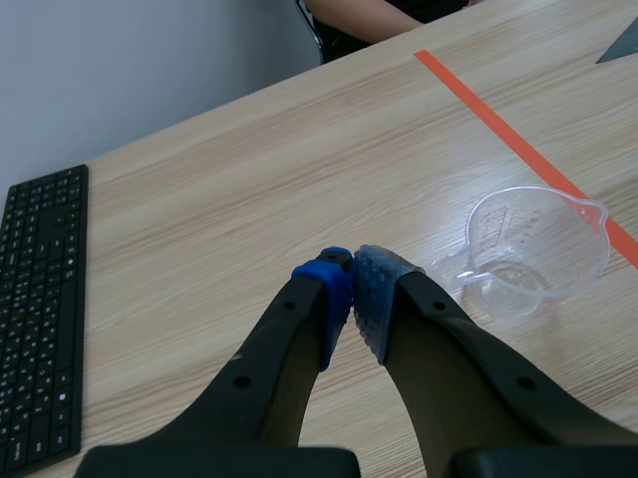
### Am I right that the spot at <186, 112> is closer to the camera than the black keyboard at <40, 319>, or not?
No

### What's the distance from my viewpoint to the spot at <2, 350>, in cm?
About 40.6 centimeters

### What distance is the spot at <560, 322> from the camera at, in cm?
About 32.6 centimeters

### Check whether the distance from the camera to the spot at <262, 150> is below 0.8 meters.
Yes

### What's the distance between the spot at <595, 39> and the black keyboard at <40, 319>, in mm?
About 769 millimeters

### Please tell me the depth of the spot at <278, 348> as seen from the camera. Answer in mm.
About 62 millimeters

